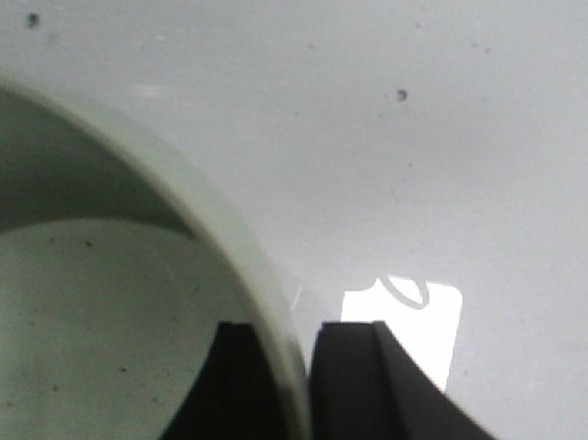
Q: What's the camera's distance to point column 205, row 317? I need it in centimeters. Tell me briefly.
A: From the lens, point column 205, row 317 is about 18.0 centimeters away.
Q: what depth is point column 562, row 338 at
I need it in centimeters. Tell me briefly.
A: Seen from the camera, point column 562, row 338 lies at a depth of 19.6 centimeters.
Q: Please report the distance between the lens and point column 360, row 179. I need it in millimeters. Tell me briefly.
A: From the viewpoint of this photo, point column 360, row 179 is 187 millimeters away.
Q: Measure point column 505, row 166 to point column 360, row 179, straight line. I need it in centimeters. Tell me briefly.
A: A string stretched from point column 505, row 166 to point column 360, row 179 would measure 4.4 centimeters.
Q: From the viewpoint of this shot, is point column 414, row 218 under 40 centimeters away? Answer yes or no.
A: yes
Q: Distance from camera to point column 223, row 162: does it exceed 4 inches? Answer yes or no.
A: yes
